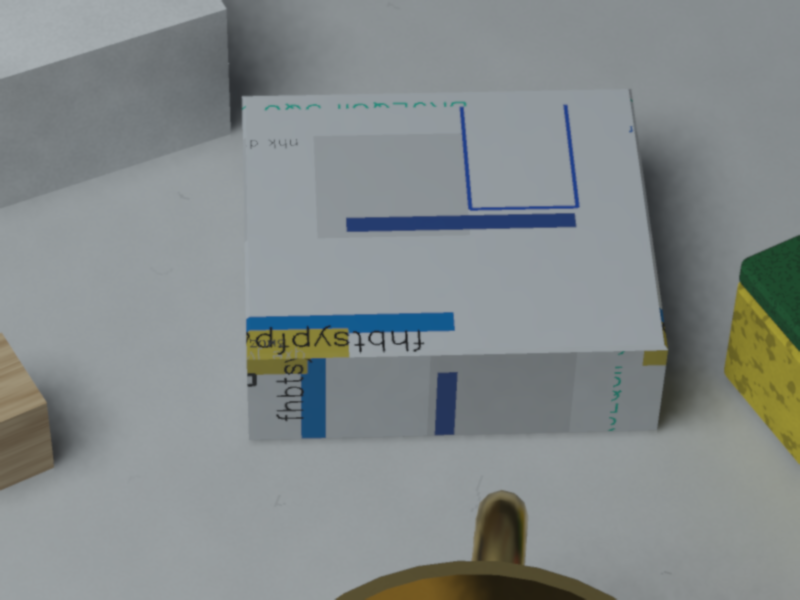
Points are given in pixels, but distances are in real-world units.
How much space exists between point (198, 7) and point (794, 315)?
15.9 centimetres

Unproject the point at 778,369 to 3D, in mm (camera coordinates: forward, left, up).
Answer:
(631, -82, -15)

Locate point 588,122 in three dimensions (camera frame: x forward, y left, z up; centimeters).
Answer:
(66.9, -4.3, 4.1)

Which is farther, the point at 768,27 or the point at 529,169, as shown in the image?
the point at 768,27

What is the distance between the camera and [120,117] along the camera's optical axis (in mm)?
684

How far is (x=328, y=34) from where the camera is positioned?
28.69 inches

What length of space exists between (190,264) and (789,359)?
0.144 meters

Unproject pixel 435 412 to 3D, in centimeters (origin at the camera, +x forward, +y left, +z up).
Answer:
(63.8, -0.8, -2.5)

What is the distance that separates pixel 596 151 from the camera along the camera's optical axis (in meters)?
0.663

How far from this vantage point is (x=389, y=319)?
628mm

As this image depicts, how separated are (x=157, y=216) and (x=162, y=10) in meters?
0.049

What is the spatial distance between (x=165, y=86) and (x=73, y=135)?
2.4 centimetres

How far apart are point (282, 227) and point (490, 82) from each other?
0.096m

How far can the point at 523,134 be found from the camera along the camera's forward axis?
666mm

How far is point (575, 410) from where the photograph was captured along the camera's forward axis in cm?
64.0

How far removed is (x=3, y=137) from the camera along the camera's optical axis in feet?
2.201

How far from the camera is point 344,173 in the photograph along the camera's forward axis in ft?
2.155

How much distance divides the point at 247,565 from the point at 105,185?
117 mm

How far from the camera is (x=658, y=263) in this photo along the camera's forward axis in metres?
0.680

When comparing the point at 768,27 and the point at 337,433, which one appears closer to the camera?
the point at 337,433

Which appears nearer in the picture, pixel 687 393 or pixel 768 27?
pixel 687 393
